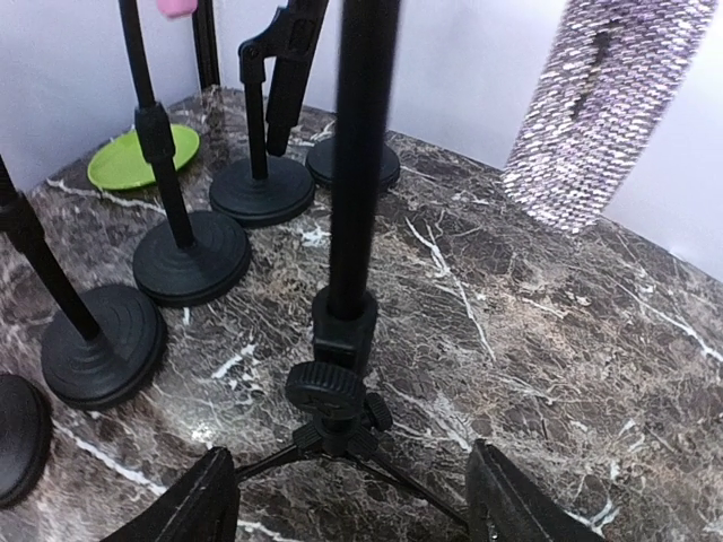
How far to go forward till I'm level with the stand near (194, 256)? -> 219 mm.
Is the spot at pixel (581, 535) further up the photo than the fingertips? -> No.
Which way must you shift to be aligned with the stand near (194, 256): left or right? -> Left.
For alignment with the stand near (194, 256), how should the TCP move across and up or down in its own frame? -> Left: 132 mm and down: 33 mm.
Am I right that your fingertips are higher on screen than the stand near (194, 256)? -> No.
